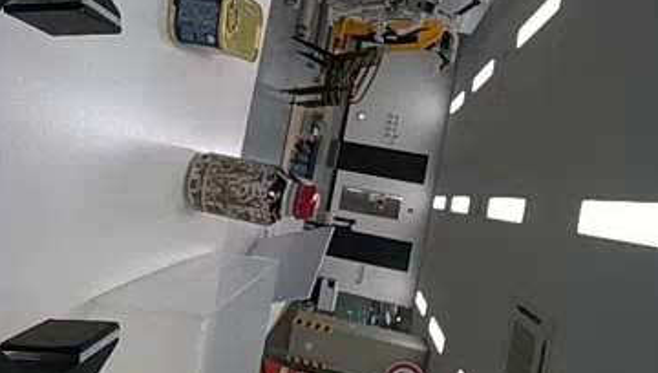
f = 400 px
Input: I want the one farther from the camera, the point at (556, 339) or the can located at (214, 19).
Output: the point at (556, 339)
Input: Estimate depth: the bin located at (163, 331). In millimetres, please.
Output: 284 mm
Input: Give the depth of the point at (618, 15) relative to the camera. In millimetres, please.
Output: 3333 mm
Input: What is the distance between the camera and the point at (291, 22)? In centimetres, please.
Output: 381.4 cm
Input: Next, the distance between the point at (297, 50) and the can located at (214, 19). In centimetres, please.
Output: 415.6 cm
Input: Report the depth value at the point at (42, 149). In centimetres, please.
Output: 22.2 cm
